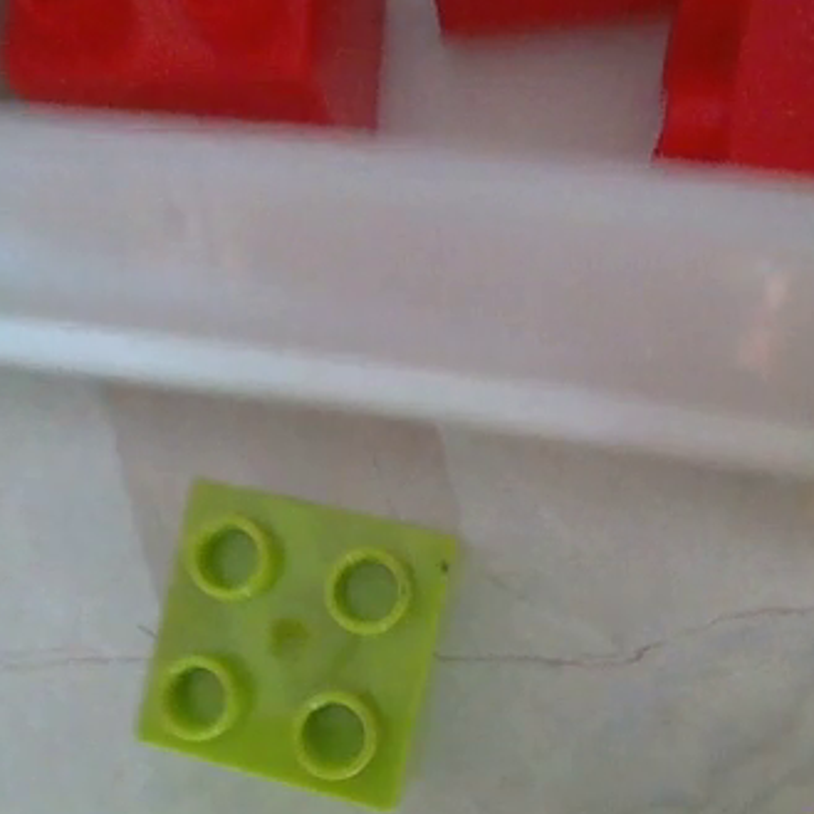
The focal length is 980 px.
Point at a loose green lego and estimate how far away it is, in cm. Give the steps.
Position in the image: (300, 644)
Opposite edges: (265, 779), (325, 506)
Size in the image = sqrt((325 - 265)^2 + (779 - 506)^2) = 280 px
Actual size: about 3.1 cm
Distance = focal length * actual size / size in the image = 980 * 3.1 / 280 = 10.8 cm
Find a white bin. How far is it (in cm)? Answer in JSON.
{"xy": [416, 248], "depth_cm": 8.7}
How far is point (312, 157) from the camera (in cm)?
8.5
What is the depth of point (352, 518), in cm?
10.9
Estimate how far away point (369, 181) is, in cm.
8.5
